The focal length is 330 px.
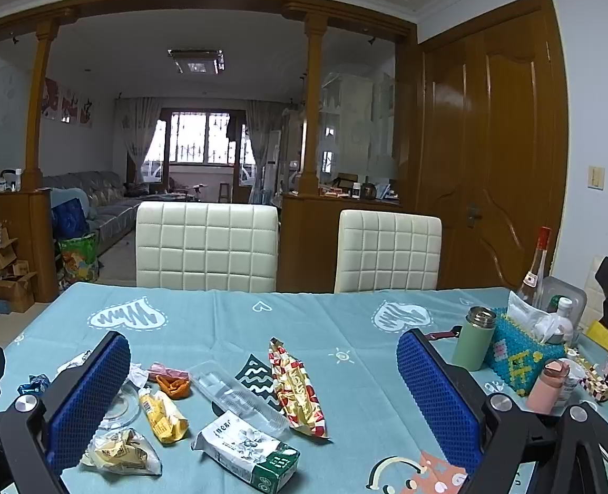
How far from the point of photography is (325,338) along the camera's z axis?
61.5 centimetres

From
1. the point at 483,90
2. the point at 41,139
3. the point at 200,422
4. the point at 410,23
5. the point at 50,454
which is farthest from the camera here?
the point at 41,139

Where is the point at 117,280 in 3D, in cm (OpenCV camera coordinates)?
(-164.1, 29.9, 252.9)

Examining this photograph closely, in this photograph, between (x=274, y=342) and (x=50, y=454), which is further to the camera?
(x=274, y=342)

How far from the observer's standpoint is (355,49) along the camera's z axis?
2.754 metres

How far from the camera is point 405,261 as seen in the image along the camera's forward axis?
1.052 m

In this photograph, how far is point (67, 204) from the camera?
230.2 centimetres

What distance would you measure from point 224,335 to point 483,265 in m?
1.548

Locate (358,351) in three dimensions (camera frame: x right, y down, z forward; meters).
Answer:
(0.103, 0.192, 0.578)

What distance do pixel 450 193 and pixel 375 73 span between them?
1.571 metres

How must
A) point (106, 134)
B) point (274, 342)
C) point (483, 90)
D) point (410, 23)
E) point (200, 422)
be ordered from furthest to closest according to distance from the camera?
1. point (106, 134)
2. point (410, 23)
3. point (483, 90)
4. point (274, 342)
5. point (200, 422)

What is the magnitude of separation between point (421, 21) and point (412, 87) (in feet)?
1.874

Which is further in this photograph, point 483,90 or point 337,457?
point 483,90

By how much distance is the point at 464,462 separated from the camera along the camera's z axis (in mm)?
69

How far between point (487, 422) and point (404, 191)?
2.442 meters

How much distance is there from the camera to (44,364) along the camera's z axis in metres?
0.371

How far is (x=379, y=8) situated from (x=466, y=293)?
220.6 centimetres

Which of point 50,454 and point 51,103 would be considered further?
point 51,103

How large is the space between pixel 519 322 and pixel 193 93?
18.079 feet

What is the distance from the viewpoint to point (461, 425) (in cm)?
7.6

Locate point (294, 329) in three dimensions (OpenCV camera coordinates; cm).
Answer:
(-1.7, 16.5, 63.8)

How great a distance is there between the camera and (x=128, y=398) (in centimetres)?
36.5

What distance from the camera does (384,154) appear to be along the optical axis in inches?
101.35
